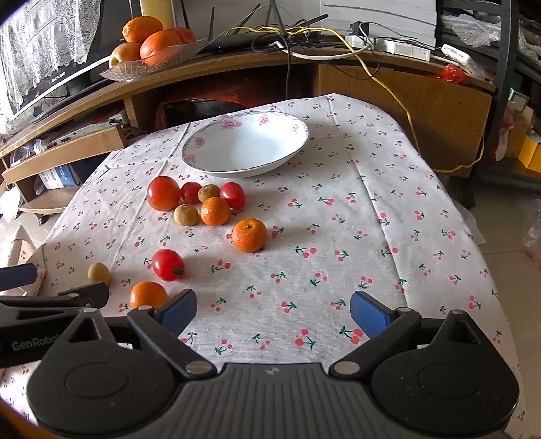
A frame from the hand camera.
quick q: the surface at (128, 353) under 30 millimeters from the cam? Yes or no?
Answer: no
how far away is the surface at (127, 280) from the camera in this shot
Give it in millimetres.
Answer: 232 millimeters
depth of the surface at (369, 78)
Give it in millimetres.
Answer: 399 millimeters
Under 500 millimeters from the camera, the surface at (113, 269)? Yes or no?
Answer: yes
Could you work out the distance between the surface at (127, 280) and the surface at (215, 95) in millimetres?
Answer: 431 millimeters
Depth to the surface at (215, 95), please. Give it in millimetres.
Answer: 480 millimeters
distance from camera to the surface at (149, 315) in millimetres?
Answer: 81 millimeters
